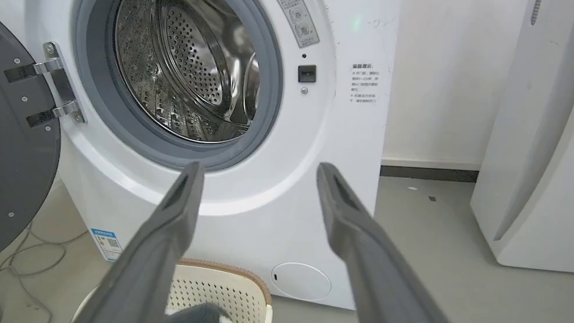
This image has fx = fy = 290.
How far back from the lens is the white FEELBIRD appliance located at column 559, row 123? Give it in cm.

about 51.1cm

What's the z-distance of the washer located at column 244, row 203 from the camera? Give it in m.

about 0.486m

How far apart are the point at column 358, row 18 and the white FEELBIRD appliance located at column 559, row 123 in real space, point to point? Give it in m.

about 0.442m

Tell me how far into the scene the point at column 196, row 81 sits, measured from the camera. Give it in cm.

about 78.1cm

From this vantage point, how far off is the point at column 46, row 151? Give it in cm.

about 42.8cm

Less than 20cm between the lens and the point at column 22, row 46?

no

